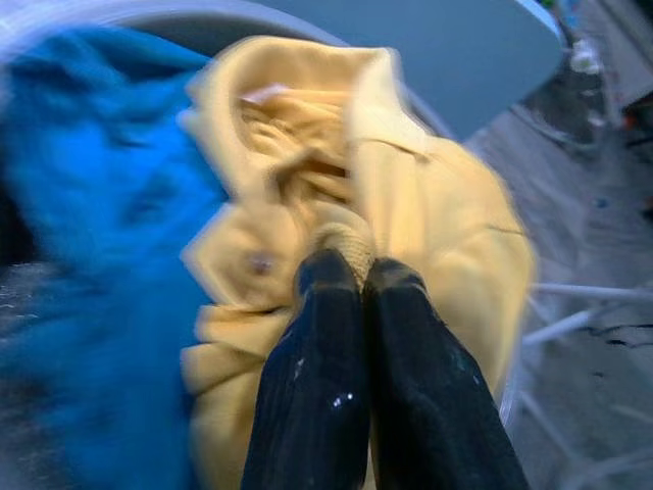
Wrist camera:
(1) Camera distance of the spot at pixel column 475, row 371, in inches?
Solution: 2.5 inches
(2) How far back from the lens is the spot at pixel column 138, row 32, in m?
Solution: 0.188 metres
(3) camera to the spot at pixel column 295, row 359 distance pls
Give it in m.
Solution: 0.063 metres
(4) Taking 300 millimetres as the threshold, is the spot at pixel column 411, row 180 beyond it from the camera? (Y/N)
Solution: N
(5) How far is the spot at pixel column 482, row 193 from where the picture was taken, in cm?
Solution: 15.7 centimetres
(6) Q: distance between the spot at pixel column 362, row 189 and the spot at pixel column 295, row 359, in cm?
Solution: 8.6 centimetres
